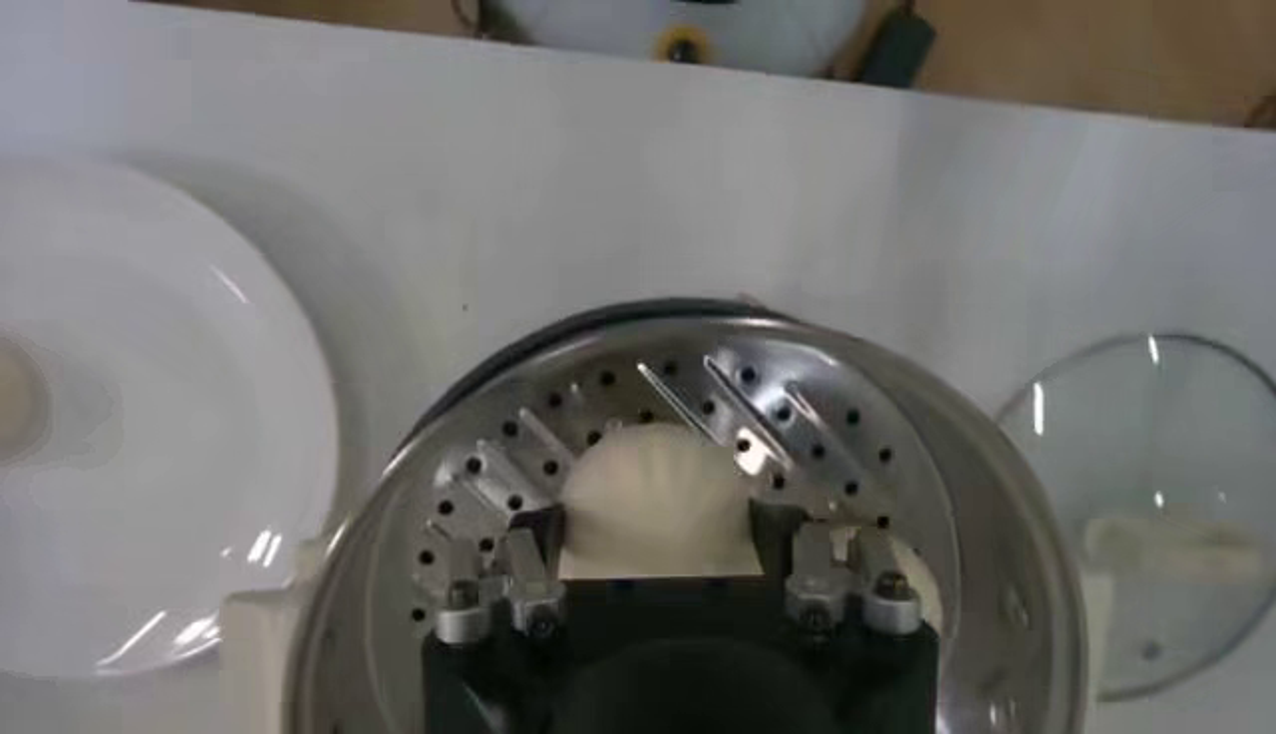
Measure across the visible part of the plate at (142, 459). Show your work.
Physical size ≈ 29.7 cm
Opposite edges: (169, 188), (169, 665)
Size in pixels = 665 - 188 = 477 px
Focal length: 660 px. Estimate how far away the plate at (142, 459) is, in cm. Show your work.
Depth = focal length * physical size / size in pixels = 660 * 29.7 / 477 = 41.1 cm
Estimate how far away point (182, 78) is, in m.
0.379
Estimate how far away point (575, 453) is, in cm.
29.2
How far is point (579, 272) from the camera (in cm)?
42.3
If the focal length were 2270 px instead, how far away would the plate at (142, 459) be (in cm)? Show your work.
Depth = focal length * physical size / size in pixels = 2270 * 29.7 / 477 = 141.3 cm
